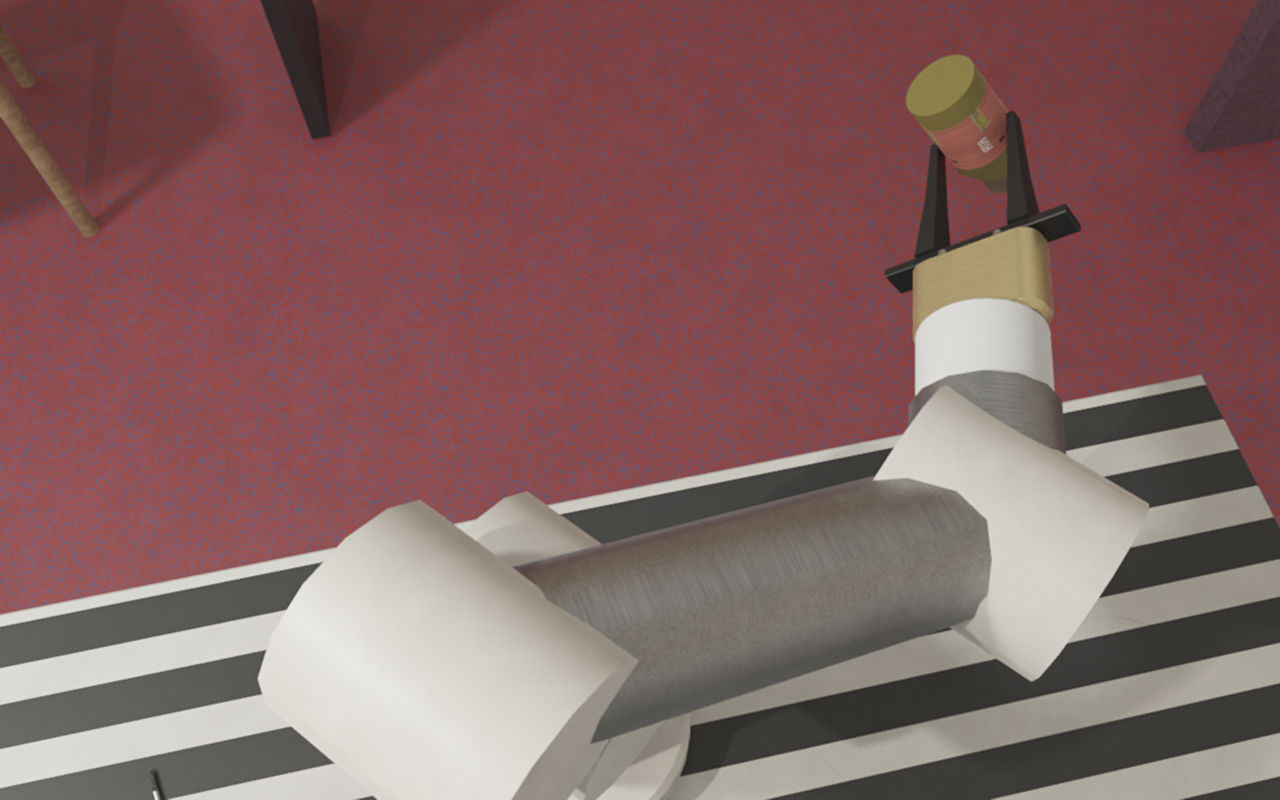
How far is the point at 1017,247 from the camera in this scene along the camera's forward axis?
659mm

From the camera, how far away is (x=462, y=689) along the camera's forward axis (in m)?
0.431

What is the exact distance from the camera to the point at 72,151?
2.064 meters

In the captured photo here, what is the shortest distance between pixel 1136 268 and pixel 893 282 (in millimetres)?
1365

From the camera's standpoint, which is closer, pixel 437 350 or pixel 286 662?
pixel 286 662

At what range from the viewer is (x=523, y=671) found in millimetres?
434

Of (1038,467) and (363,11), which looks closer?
(1038,467)

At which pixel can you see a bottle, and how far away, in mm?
(963, 119), 712 mm

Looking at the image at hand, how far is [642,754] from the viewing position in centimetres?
69.7

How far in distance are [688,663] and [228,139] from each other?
183.6 centimetres

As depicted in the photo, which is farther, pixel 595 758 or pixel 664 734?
pixel 664 734

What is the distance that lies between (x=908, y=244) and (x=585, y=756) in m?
1.581

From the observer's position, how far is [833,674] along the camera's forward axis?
0.754 m

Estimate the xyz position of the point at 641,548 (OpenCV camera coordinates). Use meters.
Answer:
(0.001, 0.063, 0.505)

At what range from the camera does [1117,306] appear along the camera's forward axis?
1.887 m

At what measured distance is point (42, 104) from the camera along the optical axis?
2.117 m

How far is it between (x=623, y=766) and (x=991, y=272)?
0.331 metres

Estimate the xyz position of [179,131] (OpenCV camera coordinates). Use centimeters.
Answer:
(-80.2, -46.7, 208.3)
